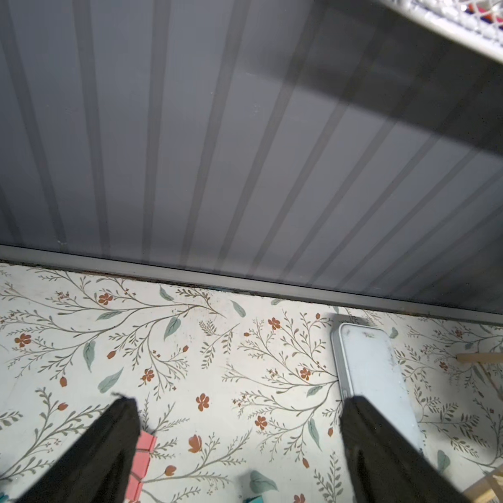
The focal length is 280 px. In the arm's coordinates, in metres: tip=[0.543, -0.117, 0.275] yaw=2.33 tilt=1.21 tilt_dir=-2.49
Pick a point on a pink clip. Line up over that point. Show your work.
Pink clip: pixel (143, 457)
Spot straight below the gripper: (169, 483)
Offset right in the picture ≈ -0.029 m
Offset up in the picture ≈ 0.018 m
Picture right, in the arm's axes = (cos(yaw), sin(yaw)) = (cos(2.33), sin(2.33)) = (-0.688, 0.725)
Picture up, in the arm's axes = (-sin(yaw), cos(yaw)) = (-0.725, -0.688)
Move = offset right · picture right + offset up · picture up = -0.029 · (-0.688, 0.725) + 0.018 · (-0.725, -0.688) = (0.007, -0.033) m
Goal = tip + move = (0.543, -0.117) + (0.007, -0.033) = (0.550, -0.150) m
Distance to move = √(0.007² + (-0.033)²) = 0.034 m
Lined up before moving (within 0.02 m)? 0.034 ≥ 0.02, so no
